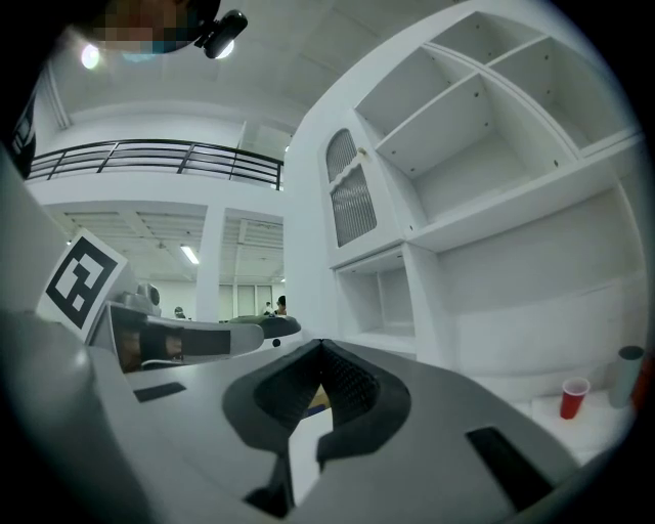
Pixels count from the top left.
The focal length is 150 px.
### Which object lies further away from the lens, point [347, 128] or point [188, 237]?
Point [188, 237]

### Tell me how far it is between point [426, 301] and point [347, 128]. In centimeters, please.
68.3 cm

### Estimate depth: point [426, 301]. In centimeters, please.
32.6 cm

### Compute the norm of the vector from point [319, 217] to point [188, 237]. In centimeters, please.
280.0 cm

